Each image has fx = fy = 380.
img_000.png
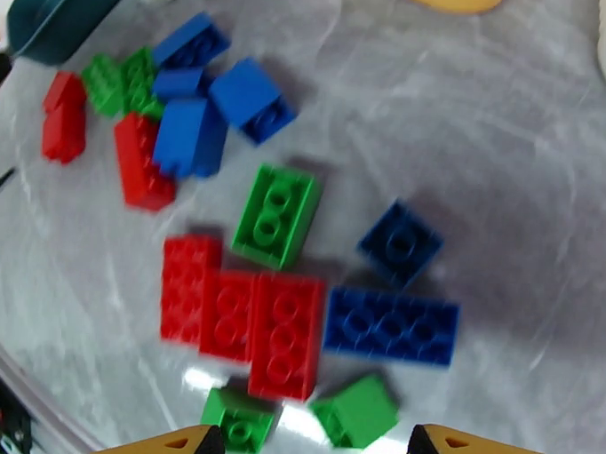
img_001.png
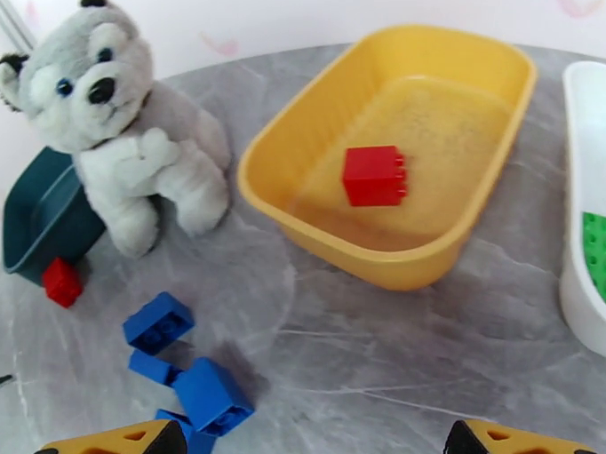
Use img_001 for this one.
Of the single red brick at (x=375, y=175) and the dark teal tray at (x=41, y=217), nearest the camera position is the single red brick.
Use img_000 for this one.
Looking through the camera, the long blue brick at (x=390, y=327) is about 17.8 centimetres away.
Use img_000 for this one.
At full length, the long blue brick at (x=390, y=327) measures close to 6.5 centimetres.
